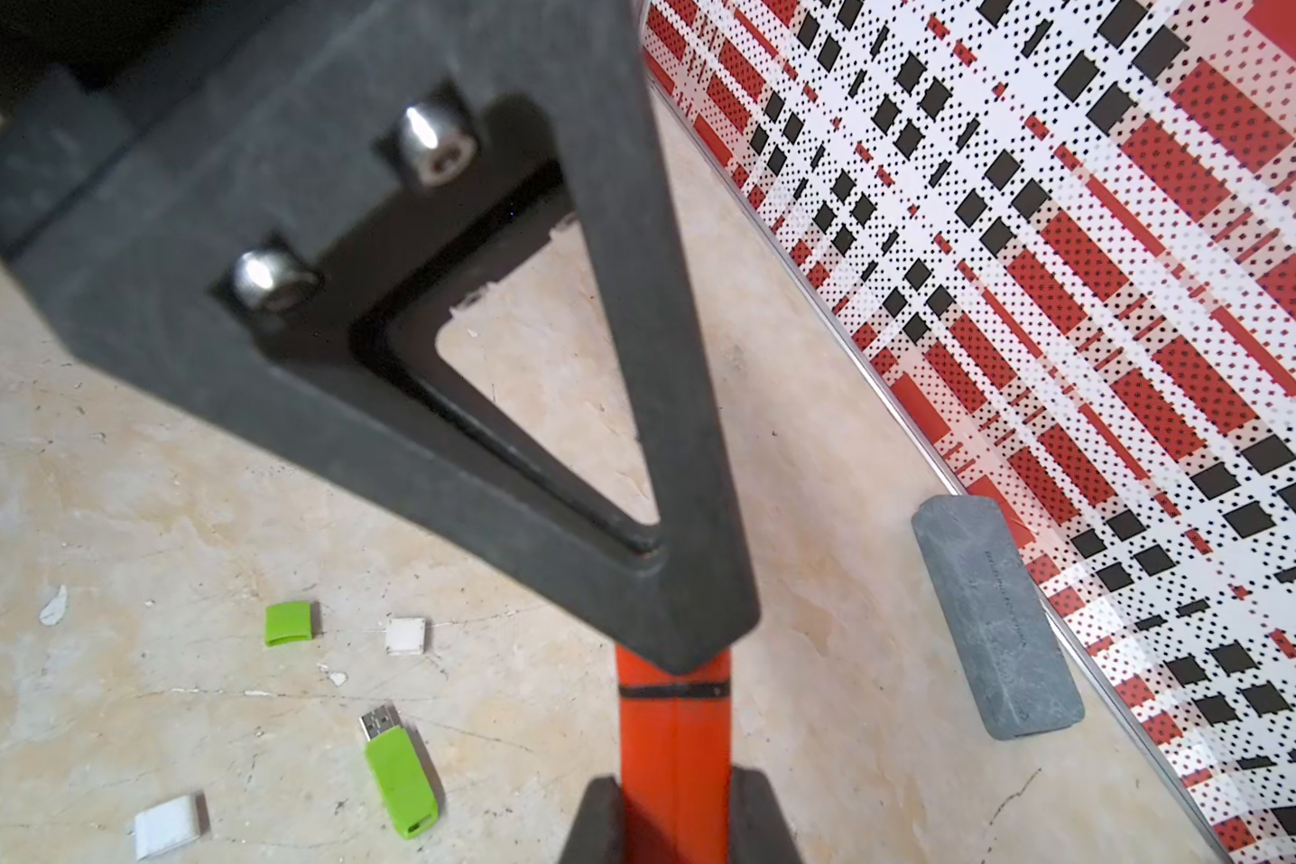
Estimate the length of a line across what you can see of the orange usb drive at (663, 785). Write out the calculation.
Real span ≈ 1.6 cm
Edges: (622, 786), (731, 784)
Span in pixels = √((731 − 622)² + (786 − 784)²) = 109 px
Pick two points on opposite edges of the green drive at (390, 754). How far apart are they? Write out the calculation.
Real span ≈ 5.7 cm
Edges: (372, 710), (423, 831)
Span in pixels = √((423 − 372)² + (831 − 710)²) = 131 px
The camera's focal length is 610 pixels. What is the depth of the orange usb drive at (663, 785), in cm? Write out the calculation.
Distance = focal length × real span / span in pixels = 610 × 1.6 / 109 = 9.0 cm
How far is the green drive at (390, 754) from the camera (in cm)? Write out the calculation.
Distance = focal length × real span / span in pixels = 610 × 5.7 / 131 = 26.5 cm
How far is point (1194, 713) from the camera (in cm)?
47.6
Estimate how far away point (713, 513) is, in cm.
7.6
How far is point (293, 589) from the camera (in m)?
0.306
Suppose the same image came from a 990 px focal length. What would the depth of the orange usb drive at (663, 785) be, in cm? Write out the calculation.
Distance = focal length × real span / span in pixels = 990 × 1.6 / 109 = 14.5 cm
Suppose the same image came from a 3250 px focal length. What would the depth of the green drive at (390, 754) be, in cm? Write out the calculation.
Distance = focal length × real span / span in pixels = 3250 × 5.7 / 131 = 141.4 cm
